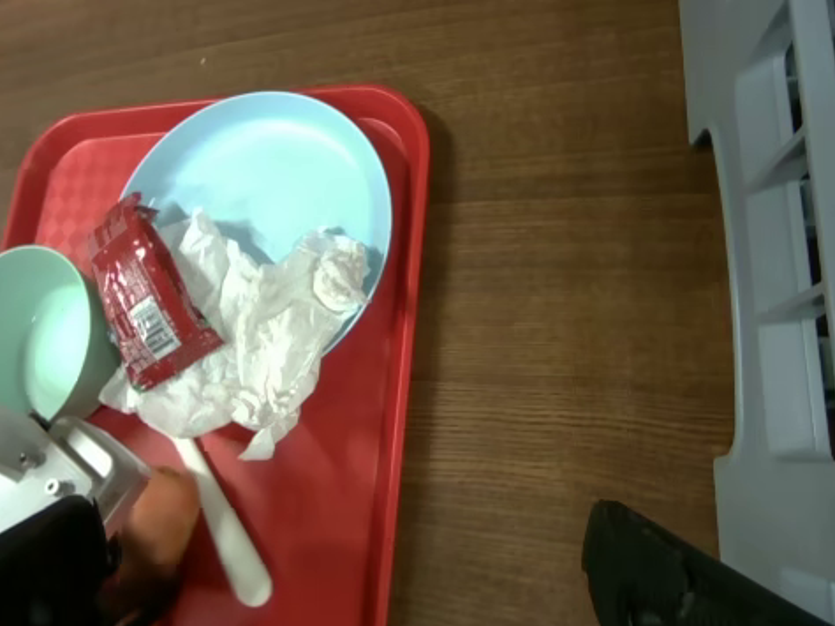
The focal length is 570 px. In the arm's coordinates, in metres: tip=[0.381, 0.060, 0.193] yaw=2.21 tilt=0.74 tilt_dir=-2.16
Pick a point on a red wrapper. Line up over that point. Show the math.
Red wrapper: at (166, 335)
Where the gripper would land: (459, 488)
Gap right in the picture ≈ -0.150 m
Gap up in the picture ≈ 0.078 m
Picture right, in the arm's axes = (cos(yaw), sin(yaw)) = (cos(2.21), sin(2.21)) = (-0.597, 0.803)
Picture up, in the arm's axes = (-sin(yaw), cos(yaw)) = (-0.803, -0.597)
Move = gap right × picture right + gap up × picture up = -0.150 × (-0.597, 0.803) + 0.078 × (-0.803, -0.597) = (0.027, -0.167) m
New position = tip + move = (0.381, 0.060) + (0.027, -0.167) = (0.408, -0.107) m
Length of the move = √(0.027² + (-0.167)²) = 0.169 m
Lined up to begin with (within 0.02 m)? 0.169 ≥ 0.02, so no
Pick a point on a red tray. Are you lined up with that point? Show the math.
Red tray: at (316, 496)
Where the gripper would land: (459, 488)
Gap right in the picture ≈ -0.075 m
Gap up in the picture ≈ -0.005 m
Picture right, in the arm's axes = (cos(yaw), sin(yaw)) = (cos(2.21), sin(2.21)) = (-0.597, 0.803)
Picture up, in the arm's axes = (-sin(yaw), cos(yaw)) = (-0.803, -0.597)
Move = gap right × picture right + gap up × picture up = -0.075 × (-0.597, 0.803) + (-0.005) × (-0.803, -0.597) = (0.049, -0.057) m
New position = tip + move = (0.381, 0.060) + (0.049, -0.057) = (0.430, 0.003) m
Length of the move = √(0.049² + (-0.057)²) = 0.075 m
Lined up (within 0.02 m)? 0.075 ≥ 0.02, so no
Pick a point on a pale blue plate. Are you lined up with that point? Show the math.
Pale blue plate: at (268, 161)
Where the gripper would land: (459, 488)
Gap right in the picture ≈ -0.109 m
Gap up in the picture ≈ 0.194 m
Picture right, in the arm's axes = (cos(yaw), sin(yaw)) = (cos(2.21), sin(2.21)) = (-0.597, 0.803)
Picture up, in the arm's axes = (-sin(yaw), cos(yaw)) = (-0.803, -0.597)
Move = gap right × picture right + gap up × picture up = -0.109 × (-0.597, 0.803) + 0.194 × (-0.803, -0.597) = (-0.091, -0.203) m
New position = tip + move = (0.381, 0.060) + (-0.091, -0.203) = (0.290, -0.143) m
Length of the move = √((-0.091)² + (-0.203)²) = 0.222 m
Lined up (within 0.02 m)? 0.222 ≥ 0.02, so no
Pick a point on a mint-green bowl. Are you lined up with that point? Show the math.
Mint-green bowl: at (25, 350)
Where the gripper would land: (459, 488)
Gap right in the picture ≈ -0.286 m
Gap up in the picture ≈ 0.084 m
Picture right, in the arm's axes = (cos(yaw), sin(yaw)) = (cos(2.21), sin(2.21)) = (-0.597, 0.803)
Picture up, in the arm's axes = (-sin(yaw), cos(yaw)) = (-0.803, -0.597)
Move = gap right × picture right + gap up × picture up = -0.286 × (-0.597, 0.803) + 0.084 × (-0.803, -0.597) = (0.103, -0.280) m
New position = tip + move = (0.381, 0.060) + (0.103, -0.280) = (0.484, -0.220) m
Length of the move = √(0.103² + (-0.280)²) = 0.298 m
Lined up (within 0.02 m)? 0.298 ≥ 0.02, so no
